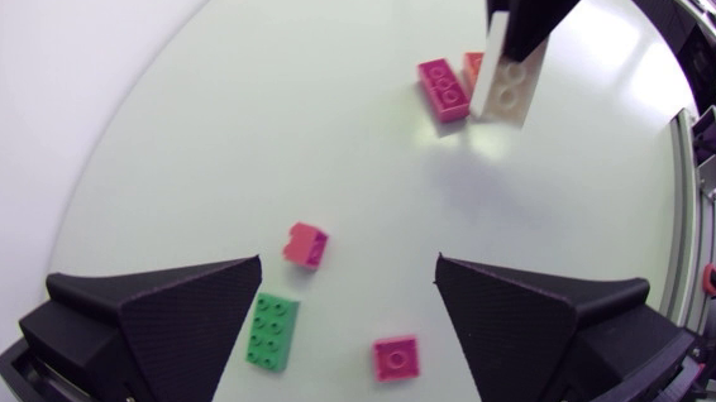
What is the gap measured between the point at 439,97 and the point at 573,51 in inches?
8.83

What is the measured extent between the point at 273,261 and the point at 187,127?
226 mm

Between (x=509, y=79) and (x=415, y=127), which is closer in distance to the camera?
(x=509, y=79)

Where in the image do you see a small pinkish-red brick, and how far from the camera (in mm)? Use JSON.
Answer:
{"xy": [306, 247], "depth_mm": 211}

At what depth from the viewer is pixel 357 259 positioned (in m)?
0.233

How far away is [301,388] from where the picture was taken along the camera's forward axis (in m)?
0.204

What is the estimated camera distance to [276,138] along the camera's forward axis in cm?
28.6

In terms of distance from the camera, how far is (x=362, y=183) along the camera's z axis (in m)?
0.253

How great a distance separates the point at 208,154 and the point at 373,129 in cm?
19.2

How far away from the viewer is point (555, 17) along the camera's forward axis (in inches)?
3.73

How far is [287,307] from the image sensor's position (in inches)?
8.28

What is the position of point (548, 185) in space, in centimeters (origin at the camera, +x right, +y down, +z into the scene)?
(17.3, -1.2, 21.9)

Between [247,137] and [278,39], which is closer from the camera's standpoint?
[247,137]

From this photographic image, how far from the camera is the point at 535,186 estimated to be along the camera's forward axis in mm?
221

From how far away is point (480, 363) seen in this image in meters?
0.075

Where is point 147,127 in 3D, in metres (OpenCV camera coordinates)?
(-0.326, -0.112, 0.347)

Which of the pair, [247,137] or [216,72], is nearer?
[247,137]

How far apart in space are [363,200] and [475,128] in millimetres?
125
